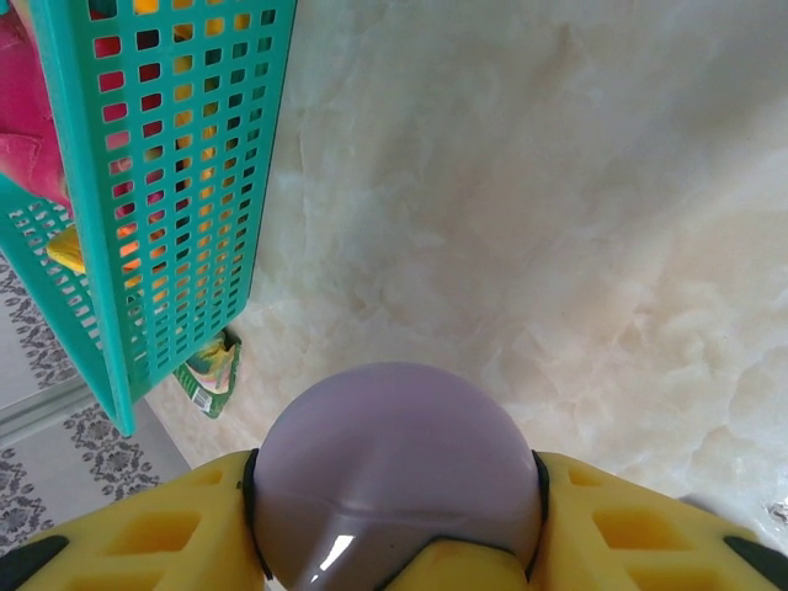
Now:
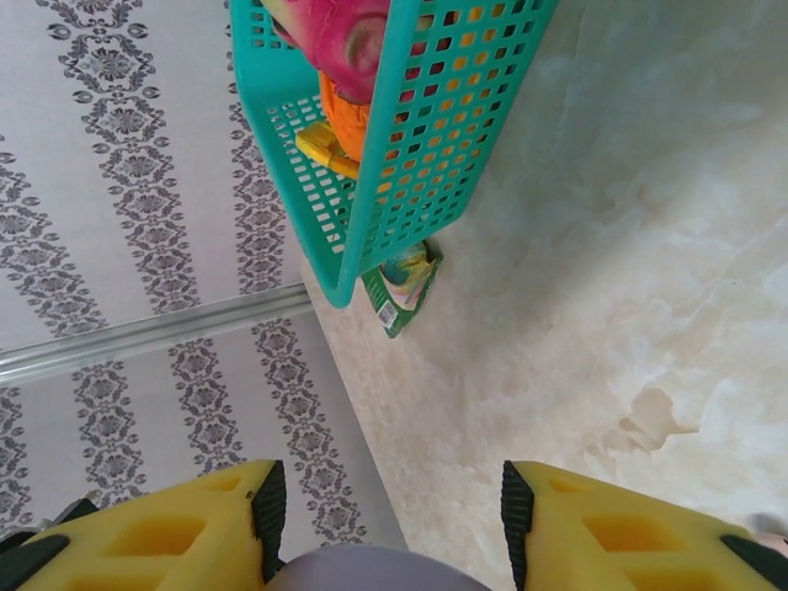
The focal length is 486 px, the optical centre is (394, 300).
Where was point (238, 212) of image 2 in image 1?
[11, 307]
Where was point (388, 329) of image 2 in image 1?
[207, 412]
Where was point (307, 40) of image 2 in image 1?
[15, 175]
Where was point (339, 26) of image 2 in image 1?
[49, 163]
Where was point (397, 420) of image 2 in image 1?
hidden
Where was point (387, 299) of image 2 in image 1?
[197, 387]
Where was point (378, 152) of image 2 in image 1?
[108, 310]
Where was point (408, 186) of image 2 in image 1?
[167, 311]
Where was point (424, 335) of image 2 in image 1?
[244, 412]
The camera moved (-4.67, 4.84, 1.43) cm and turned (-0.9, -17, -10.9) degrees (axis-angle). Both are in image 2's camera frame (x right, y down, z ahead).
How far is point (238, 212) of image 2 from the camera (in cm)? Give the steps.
Match in image 1: (11, 307)
Lens distortion: small
With the camera's turn undone = (11, 307) rotated by (0.9, 17, 10.9) degrees = (209, 250)
Parallax in y = 250 − 212 = 38 px
Pixels from centre = 250 − 300 = -50 px
Depth = (focal length × move down − pixels from centre × move ahead) ÷ parallax = (486 × 4.84 − (-50) × 1.43) ÷ 38 = (2352.24 − (-71.5)) ÷ 38 = 2423.74 ÷ 38 = 63.8 cm
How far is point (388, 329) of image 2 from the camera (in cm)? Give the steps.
Match in image 1: (207, 412)
Lens distortion: small
With the camera's turn undone = (207, 412) rotated by (0.9, 17, 10.9) degrees = (344, 375)
Parallax in y = 375 − 329 = 46 px
Pixels from centre = 375 − 300 = 75 px
Depth = (focal length × move down − pixels from centre × move ahead) ÷ parallax = (486 × 4.84 − 75 × 1.43) ÷ 46 = (2352.24 − 107.25) ÷ 46 = 2244.99 ÷ 46 = 48.8 cm
